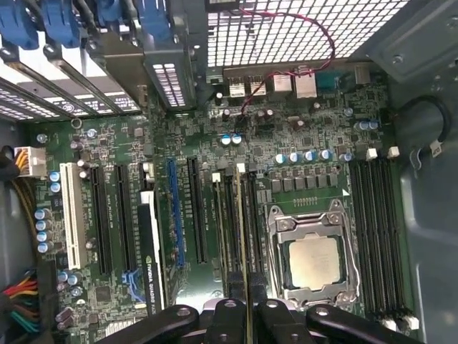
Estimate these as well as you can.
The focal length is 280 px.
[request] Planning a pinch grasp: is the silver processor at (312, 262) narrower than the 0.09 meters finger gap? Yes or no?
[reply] Yes.
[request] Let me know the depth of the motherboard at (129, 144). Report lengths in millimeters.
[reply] ~244 millimeters.
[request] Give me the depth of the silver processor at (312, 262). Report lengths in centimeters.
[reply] ~24.4 centimeters.
